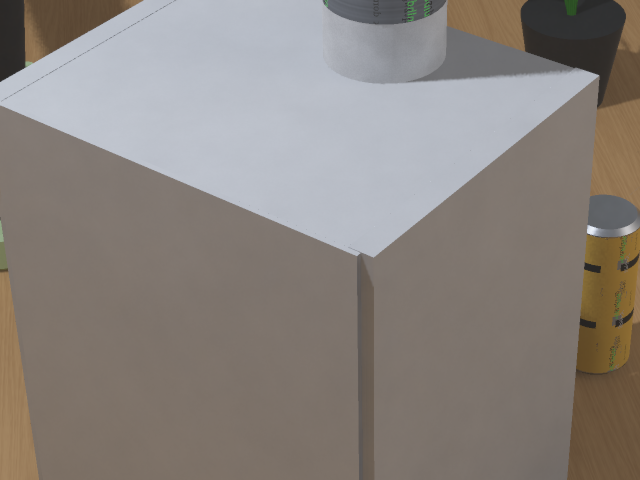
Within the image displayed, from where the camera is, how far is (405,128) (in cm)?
103.4

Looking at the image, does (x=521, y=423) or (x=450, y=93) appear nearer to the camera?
(x=450, y=93)

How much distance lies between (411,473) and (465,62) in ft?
0.824

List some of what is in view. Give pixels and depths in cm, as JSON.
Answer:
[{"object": "can", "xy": [608, 284], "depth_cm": 130.6}]

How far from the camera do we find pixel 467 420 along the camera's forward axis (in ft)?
3.590

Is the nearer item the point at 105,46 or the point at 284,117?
the point at 284,117

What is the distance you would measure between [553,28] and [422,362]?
2.233 feet

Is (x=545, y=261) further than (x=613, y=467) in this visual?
No

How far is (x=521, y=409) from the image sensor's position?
1157 millimetres

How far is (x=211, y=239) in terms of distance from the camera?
3.282 ft

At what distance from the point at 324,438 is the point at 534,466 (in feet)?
0.776

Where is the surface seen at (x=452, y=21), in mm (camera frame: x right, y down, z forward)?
(135, -222, 1824)

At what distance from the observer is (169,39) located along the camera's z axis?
1.126 m

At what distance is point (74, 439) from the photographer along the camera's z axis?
1.193 metres

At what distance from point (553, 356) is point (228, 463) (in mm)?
229

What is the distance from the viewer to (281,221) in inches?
37.75

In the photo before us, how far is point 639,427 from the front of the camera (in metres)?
1.310

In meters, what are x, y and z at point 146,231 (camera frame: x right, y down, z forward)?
(-0.100, -0.005, 1.034)
